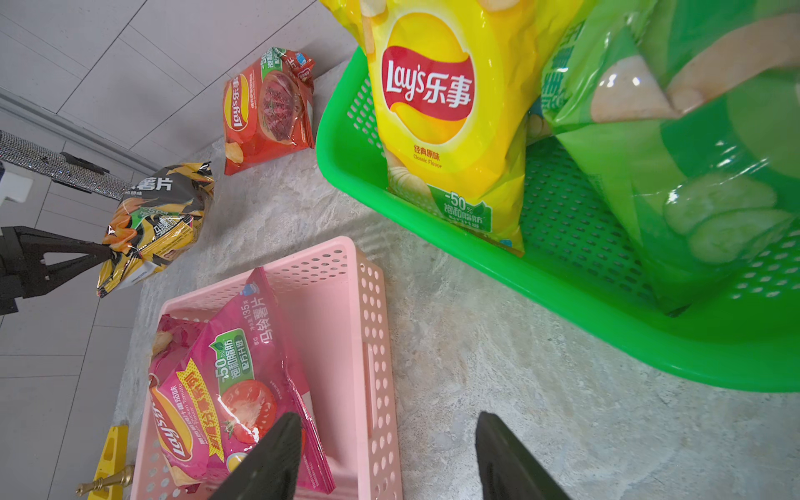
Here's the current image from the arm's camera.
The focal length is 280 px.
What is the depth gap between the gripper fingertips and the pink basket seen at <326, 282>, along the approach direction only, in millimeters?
243mm

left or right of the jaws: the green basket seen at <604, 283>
right

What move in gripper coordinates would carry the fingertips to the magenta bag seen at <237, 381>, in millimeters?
149mm left, 130mm down, 133mm forward

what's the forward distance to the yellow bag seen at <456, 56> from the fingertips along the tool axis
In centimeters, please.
13.4cm

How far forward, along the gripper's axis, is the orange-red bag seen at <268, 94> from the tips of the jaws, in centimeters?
39.8cm

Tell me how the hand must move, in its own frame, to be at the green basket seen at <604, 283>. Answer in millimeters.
172mm right, 27mm down, 133mm forward

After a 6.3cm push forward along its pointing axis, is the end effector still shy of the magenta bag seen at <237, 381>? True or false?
true

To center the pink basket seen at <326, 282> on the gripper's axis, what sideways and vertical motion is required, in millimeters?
81mm left, 90mm down

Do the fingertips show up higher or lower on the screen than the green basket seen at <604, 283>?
lower

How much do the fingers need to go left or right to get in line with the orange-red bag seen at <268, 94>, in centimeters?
17.8cm left

